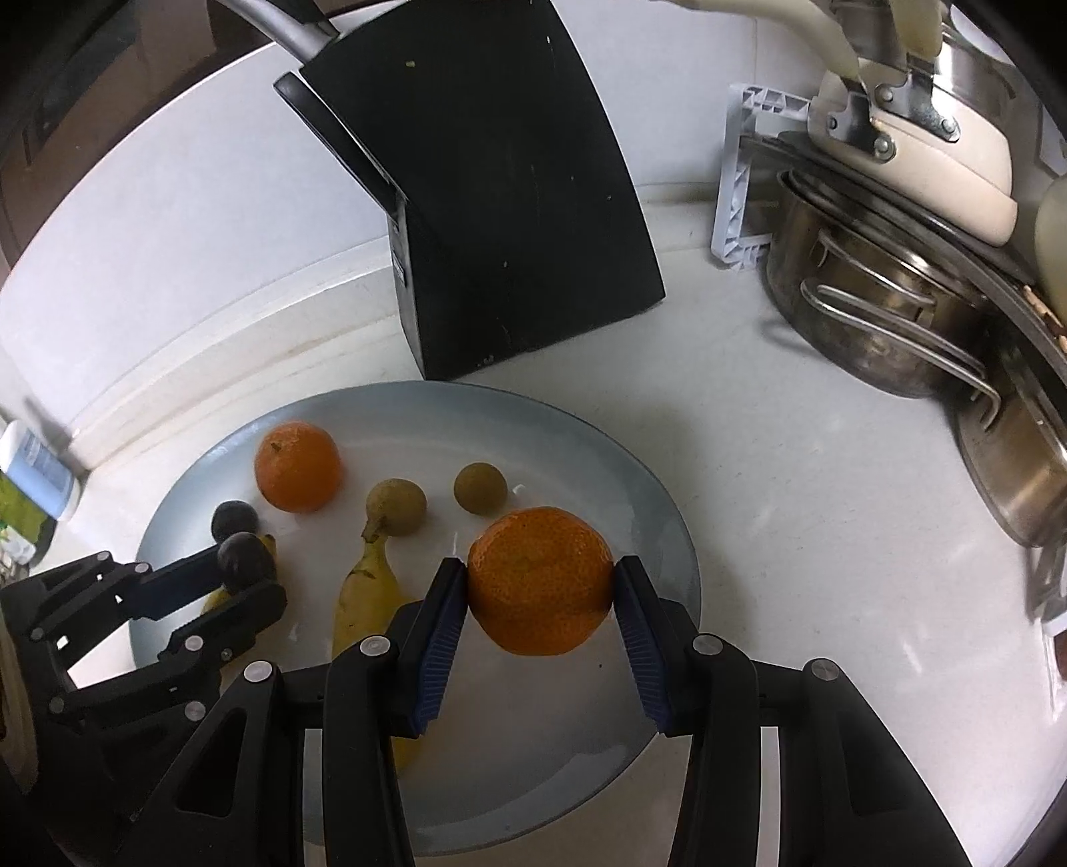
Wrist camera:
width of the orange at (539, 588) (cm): 4.0
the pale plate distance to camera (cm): 12.5
